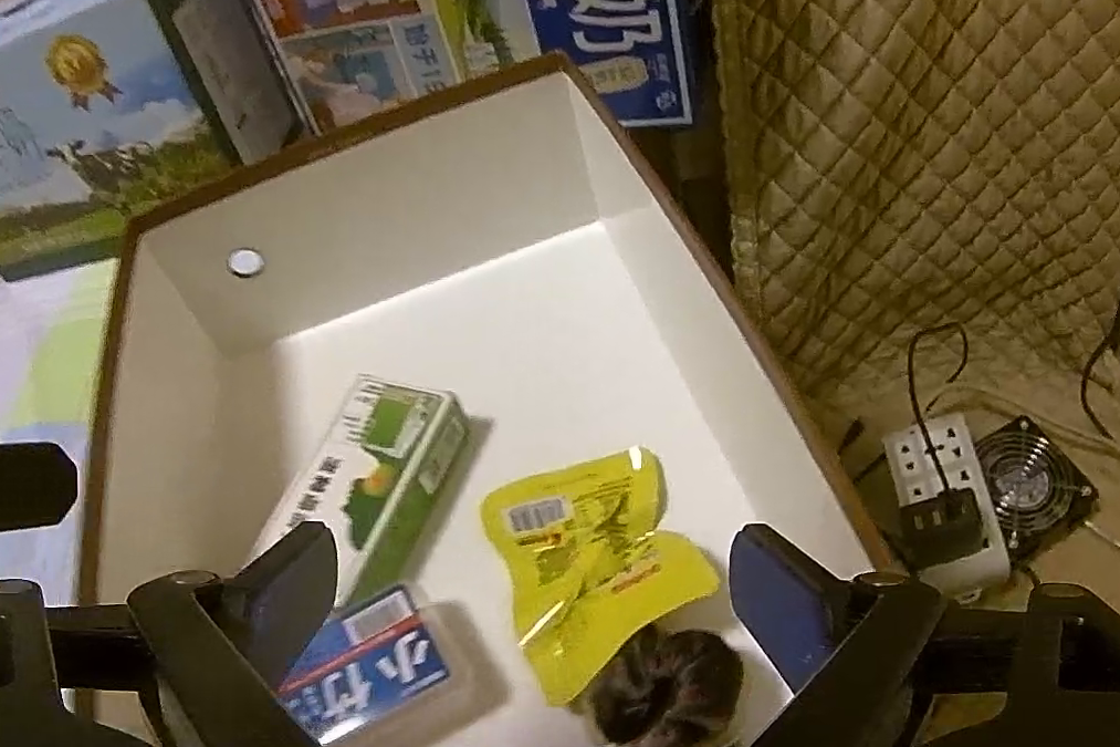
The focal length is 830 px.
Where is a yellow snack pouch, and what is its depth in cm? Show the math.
Pixel: (581, 545)
Opposite edges: (513, 605), (663, 531)
Apparent size = sqrt((663 - 513)^2 + (605 - 531)^2) = 167 px
Actual size: about 6.7 cm
Distance from the camera = focal length * actual size / apparent size = 830 * 6.7 / 167 = 33.3 cm
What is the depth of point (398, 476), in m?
0.351
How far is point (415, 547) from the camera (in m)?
0.361
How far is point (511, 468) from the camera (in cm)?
37.9
